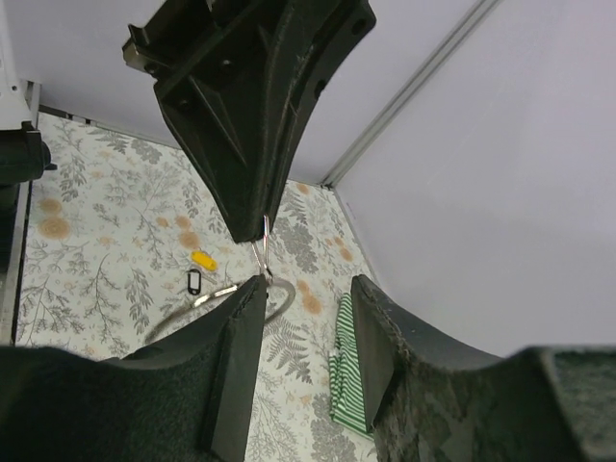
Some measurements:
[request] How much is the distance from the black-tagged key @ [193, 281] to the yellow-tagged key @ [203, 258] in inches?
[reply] about 2.1 inches
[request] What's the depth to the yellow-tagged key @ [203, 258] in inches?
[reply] about 25.6 inches
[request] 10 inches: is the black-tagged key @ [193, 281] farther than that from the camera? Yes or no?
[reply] yes
